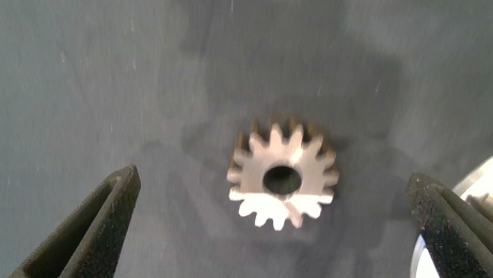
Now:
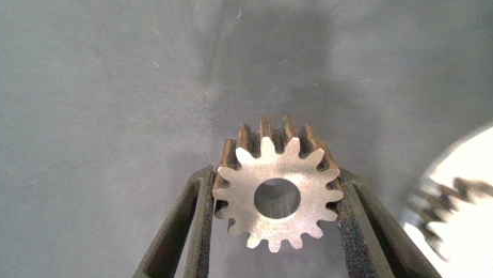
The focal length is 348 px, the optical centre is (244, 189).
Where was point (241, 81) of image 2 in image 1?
[234, 87]
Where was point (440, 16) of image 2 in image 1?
[470, 14]
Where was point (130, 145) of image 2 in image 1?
[106, 158]
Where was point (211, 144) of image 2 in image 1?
[199, 158]
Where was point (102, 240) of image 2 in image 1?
hidden
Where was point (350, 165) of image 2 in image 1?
[357, 182]
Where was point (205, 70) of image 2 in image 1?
[191, 73]
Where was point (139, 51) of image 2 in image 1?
[112, 50]
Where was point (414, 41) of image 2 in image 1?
[438, 43]
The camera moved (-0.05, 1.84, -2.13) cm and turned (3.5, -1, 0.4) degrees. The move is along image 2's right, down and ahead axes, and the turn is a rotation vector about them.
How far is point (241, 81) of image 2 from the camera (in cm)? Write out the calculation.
Match in image 1: (234, 87)
Lens distortion: small
Without the rotation = (234, 87) rotated by (-3.5, 1, -0.4) degrees = (240, 110)
Disparity in y = 110 - 81 = 29 px
Pixels from centre = 110 - 189 = -79 px
Depth = (focal length × move down - pixels from centre × move ahead) / disparity = (348 × 1.84 - (-79) × (-2.13)) / 29 = (640.32 - 168.27) / 29 = 472.05 / 29 = 16.3 cm
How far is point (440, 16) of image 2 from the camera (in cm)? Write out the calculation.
Match in image 1: (470, 14)
Lens distortion: small
Without the rotation = (470, 14) rotated by (-3.5, 1, -0.4) degrees = (471, 37)
Disparity in x = 471 - 440 = 31 px
Pixels from centre = 471 - 244 = 227 px
Depth = (focal length × move right - pixels from centre × move ahead) / disparity = (348 × (-0.05) - 227 × (-2.13)) / 31 = (-17.4 - (-483.51)) / 31 = 466.11 / 31 = 15.0 cm
